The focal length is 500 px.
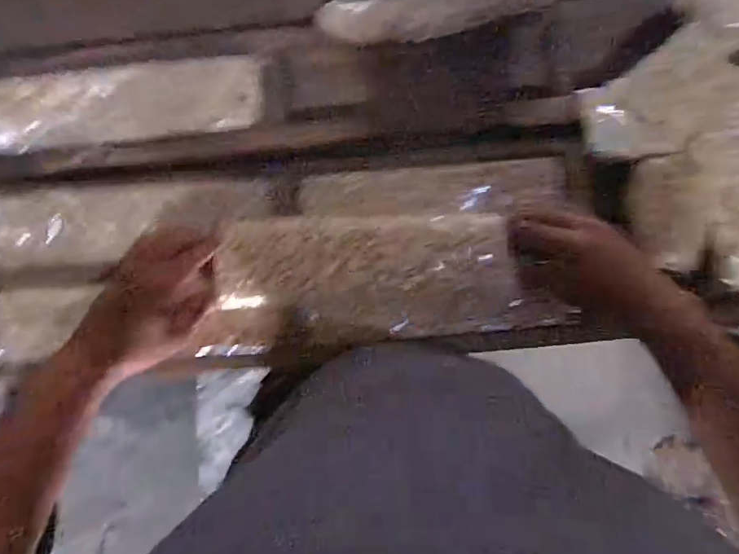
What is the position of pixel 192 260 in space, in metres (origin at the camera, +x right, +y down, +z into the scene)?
(-0.175, -0.016, 0.495)

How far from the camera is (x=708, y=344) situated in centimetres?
43.2

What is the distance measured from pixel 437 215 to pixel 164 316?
0.284m

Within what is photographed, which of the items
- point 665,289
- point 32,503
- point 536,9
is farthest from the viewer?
point 536,9

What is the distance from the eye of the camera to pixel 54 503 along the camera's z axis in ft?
1.302

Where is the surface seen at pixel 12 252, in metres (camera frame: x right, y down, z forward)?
(-0.362, -0.024, 0.510)

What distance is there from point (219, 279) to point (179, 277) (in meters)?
0.037

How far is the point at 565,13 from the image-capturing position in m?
0.506

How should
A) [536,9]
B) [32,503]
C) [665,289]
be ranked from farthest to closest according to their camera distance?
[536,9], [665,289], [32,503]

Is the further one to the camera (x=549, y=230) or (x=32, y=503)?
(x=549, y=230)

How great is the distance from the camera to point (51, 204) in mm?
531

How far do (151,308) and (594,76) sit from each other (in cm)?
50.3

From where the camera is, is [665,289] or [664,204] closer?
[665,289]

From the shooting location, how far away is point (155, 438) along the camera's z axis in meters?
1.350

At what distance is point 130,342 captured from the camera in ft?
1.491

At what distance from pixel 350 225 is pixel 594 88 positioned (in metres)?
0.294

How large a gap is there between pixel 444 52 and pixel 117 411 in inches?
47.49

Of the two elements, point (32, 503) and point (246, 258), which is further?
point (246, 258)

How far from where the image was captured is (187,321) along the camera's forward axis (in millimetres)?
486

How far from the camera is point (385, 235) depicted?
1.667 feet

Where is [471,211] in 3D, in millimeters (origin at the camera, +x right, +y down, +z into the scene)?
(102, -66, 500)

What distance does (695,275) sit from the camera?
0.538 metres

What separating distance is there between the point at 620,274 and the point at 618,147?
150 mm
